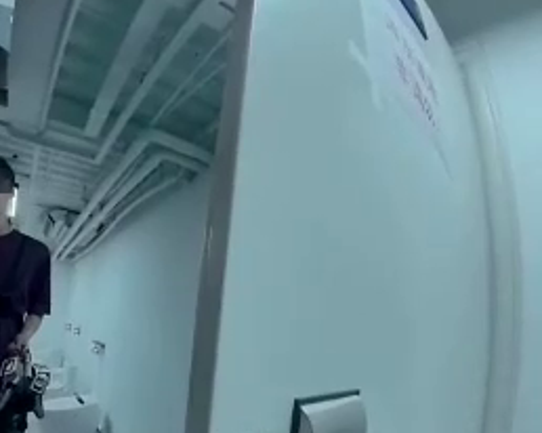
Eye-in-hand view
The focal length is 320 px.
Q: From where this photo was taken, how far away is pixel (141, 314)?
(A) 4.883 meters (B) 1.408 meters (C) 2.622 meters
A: C
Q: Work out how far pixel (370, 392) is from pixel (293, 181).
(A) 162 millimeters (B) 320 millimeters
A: A
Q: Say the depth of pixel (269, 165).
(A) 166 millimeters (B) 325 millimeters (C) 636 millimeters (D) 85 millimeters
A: A
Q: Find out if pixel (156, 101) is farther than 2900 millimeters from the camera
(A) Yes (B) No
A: B
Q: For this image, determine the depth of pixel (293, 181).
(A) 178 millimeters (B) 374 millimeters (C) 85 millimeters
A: A
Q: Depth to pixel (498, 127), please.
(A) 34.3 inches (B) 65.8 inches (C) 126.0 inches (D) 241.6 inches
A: A
